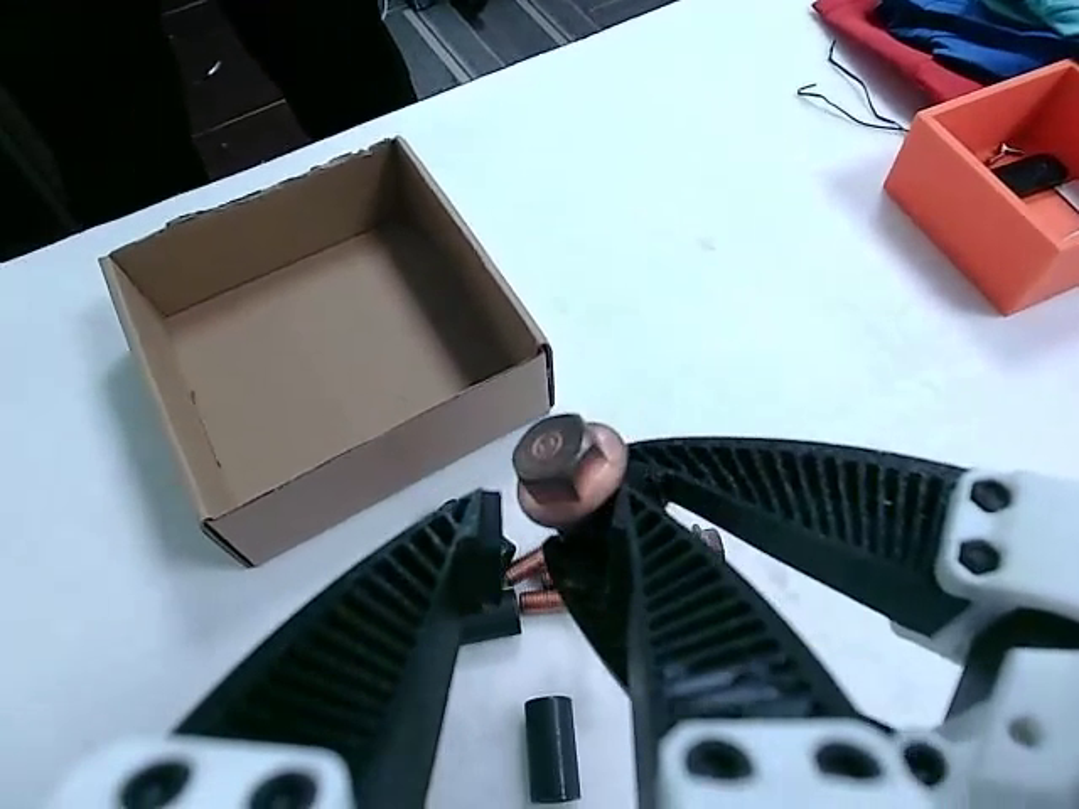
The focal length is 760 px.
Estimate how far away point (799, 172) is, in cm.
42.5
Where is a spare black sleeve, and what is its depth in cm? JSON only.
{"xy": [550, 745], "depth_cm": 27.1}
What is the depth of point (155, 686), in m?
0.300
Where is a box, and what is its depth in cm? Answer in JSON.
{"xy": [371, 447], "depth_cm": 30.1}
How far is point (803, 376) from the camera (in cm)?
35.9
